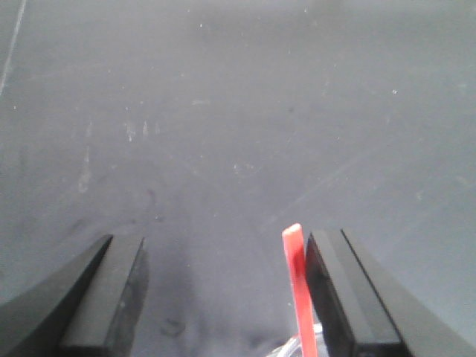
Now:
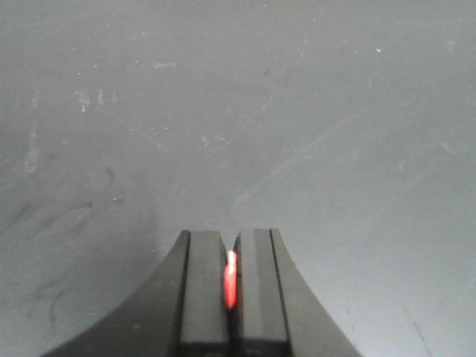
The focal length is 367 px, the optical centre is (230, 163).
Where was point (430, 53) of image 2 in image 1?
[443, 94]
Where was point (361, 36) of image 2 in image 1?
[378, 79]
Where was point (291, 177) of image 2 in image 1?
[315, 203]
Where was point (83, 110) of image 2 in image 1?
[130, 139]
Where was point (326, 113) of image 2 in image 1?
[347, 146]
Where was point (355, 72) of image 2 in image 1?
[373, 110]
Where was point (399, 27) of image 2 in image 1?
[413, 72]
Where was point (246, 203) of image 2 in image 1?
[274, 225]
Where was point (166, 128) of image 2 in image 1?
[201, 156]
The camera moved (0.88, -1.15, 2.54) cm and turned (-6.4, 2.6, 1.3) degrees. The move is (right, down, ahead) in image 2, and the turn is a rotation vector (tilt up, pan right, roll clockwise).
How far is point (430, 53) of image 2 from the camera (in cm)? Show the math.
Same point in image 1: (443, 94)
Lens distortion: small
With the camera's turn undone = (443, 94) rotated by (6.4, -2.6, -1.3) degrees = (425, 48)
Disparity in x = 425 - 430 = -5 px, too small to triangulate
Depth ≈ 30.4 cm
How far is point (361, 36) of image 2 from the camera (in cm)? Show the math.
Same point in image 1: (378, 79)
Lens distortion: small
With the camera's turn undone = (378, 79) rotated by (6.4, -2.6, -1.3) degrees = (361, 33)
Disparity in y = 33 - 36 = -3 px, too small to triangulate
Depth ≈ 30.4 cm
